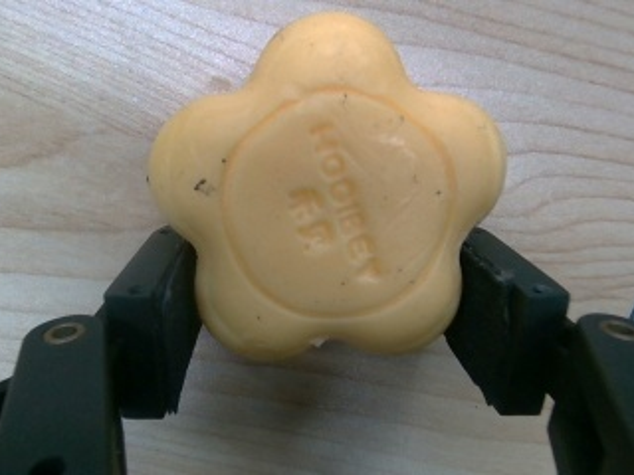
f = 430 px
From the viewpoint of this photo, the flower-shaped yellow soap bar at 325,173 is 2.5 inches away.
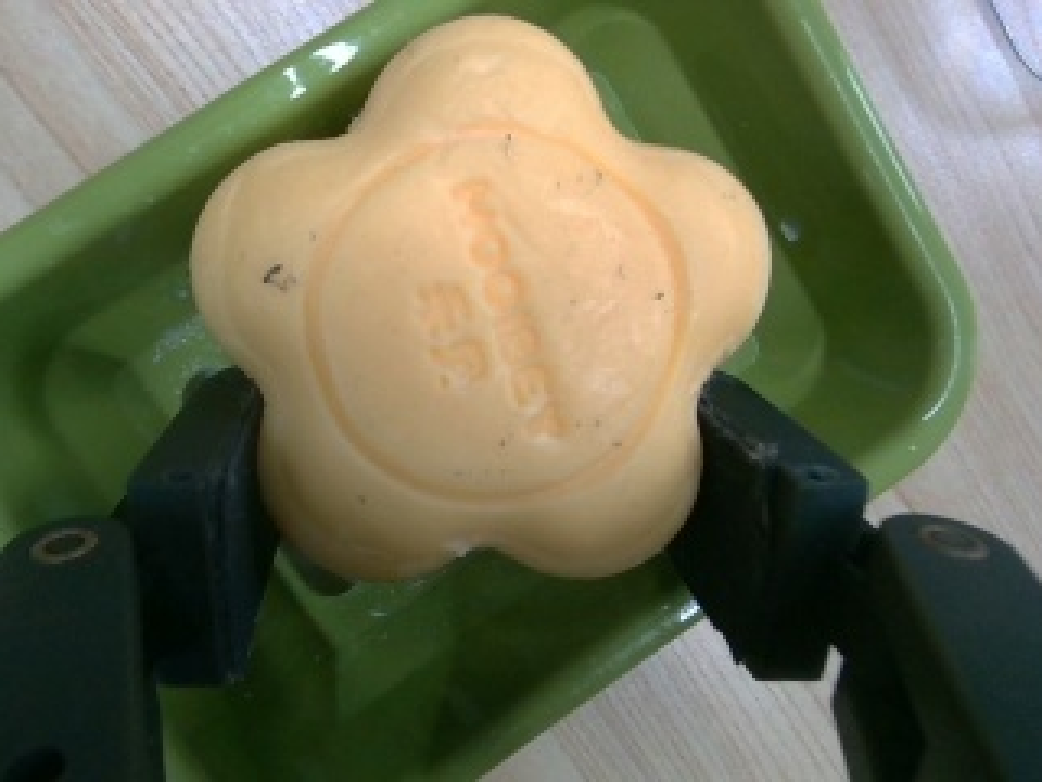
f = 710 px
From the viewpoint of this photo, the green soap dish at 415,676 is 4.2 inches away.
